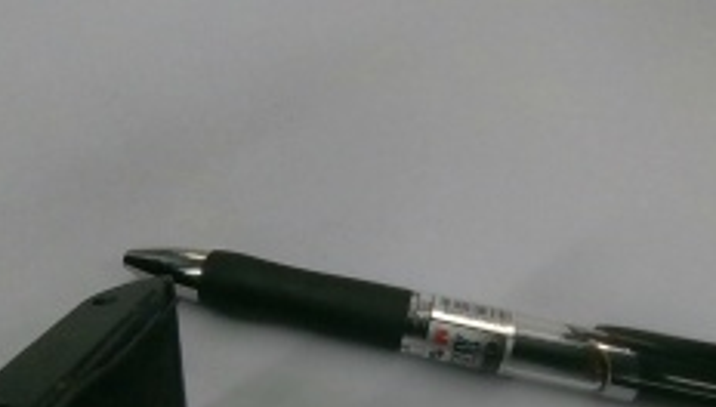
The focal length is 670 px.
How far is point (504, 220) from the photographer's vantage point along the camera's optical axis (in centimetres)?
14.1

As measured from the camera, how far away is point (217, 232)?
137 millimetres

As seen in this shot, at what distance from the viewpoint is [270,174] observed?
0.476 feet

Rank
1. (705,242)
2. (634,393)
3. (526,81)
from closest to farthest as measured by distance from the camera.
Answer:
(634,393) < (705,242) < (526,81)

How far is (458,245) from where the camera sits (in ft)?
0.45

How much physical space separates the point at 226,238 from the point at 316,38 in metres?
0.06

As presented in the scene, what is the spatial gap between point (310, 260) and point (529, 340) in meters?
0.04

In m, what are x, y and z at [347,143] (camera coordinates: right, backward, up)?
(-0.002, -0.151, 0.013)

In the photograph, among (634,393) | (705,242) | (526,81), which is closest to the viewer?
(634,393)

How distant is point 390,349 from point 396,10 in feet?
0.30

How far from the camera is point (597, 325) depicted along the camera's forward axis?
12.9cm

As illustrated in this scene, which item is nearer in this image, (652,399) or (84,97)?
(652,399)

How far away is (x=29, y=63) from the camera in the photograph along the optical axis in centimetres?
15.9

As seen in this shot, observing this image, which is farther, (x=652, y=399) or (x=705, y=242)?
(x=705, y=242)

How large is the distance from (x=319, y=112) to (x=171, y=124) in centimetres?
3.3

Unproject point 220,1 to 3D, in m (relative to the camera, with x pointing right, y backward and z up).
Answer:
(-0.034, -0.173, 0.050)

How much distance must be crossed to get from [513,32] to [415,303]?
85mm

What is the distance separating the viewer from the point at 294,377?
4.77 inches

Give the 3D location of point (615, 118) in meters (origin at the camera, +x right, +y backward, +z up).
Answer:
(0.061, -0.159, 0.020)

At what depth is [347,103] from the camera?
15.7 cm

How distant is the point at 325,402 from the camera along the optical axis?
4.67 inches

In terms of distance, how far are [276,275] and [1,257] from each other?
5.5 centimetres
